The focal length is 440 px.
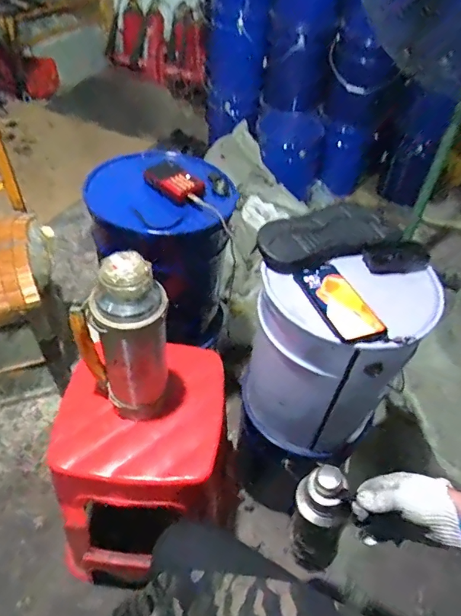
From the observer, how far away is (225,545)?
0.650 meters

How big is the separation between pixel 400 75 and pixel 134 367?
1387 millimetres

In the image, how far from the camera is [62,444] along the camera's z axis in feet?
2.511

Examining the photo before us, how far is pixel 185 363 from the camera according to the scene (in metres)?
0.865

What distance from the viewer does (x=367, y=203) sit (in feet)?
7.620

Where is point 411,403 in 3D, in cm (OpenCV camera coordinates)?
(55.7, 29.3, 136.0)

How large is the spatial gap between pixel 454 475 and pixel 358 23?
157.7 centimetres

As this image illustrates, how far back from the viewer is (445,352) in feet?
4.832

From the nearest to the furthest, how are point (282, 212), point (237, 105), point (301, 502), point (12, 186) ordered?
point (301, 502)
point (12, 186)
point (282, 212)
point (237, 105)

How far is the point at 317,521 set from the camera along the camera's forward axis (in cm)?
63.6

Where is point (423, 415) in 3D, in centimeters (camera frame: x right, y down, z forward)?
(59.4, 33.0, 135.7)

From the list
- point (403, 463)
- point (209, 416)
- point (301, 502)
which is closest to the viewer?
point (301, 502)

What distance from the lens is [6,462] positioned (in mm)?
1171

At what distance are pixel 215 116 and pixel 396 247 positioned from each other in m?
1.952

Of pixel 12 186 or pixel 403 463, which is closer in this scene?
pixel 12 186

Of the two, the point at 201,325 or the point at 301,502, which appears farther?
the point at 201,325

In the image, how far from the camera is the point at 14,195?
1.197 metres

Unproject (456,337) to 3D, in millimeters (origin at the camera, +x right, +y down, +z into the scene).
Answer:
(774, 102, 1512)

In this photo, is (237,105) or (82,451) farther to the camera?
(237,105)

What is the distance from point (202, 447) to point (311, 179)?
169.9 cm

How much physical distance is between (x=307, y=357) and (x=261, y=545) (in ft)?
2.117

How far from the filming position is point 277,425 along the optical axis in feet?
2.929

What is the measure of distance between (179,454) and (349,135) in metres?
1.847
